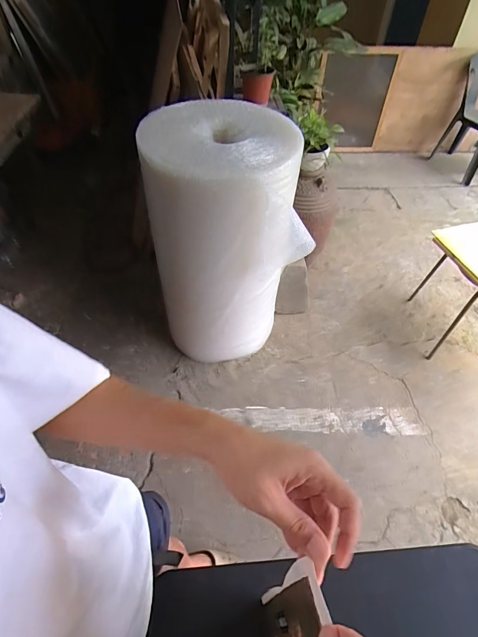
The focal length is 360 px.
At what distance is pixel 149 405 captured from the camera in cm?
34.6

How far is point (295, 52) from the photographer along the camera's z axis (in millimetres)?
2217

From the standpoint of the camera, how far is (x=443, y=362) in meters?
1.766

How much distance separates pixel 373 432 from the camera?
1.522 m

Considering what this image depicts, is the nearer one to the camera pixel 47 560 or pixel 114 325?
pixel 47 560

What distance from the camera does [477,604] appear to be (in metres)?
0.589

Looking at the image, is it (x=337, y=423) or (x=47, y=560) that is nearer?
(x=47, y=560)

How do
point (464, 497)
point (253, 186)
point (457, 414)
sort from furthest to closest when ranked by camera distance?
point (457, 414), point (464, 497), point (253, 186)

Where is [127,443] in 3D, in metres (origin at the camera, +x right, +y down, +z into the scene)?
(-0.113, 0.126, 0.363)

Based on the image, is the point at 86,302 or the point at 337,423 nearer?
the point at 337,423

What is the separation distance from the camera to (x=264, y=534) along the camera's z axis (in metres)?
1.229

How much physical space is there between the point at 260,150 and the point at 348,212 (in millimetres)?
1710

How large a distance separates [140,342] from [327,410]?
0.979m

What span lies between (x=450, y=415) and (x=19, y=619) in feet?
5.619

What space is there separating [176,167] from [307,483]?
0.941 meters

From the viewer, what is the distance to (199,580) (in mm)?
604

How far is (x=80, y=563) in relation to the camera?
381mm

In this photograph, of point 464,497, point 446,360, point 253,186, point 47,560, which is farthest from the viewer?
point 446,360

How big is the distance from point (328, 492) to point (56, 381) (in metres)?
0.259

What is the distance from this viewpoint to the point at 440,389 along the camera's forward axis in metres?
1.670

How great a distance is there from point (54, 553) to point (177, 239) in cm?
104.4

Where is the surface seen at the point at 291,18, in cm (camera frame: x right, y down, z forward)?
(32.5, -185.8, 221.9)

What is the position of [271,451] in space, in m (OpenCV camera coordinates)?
(0.026, 0.110, 0.296)
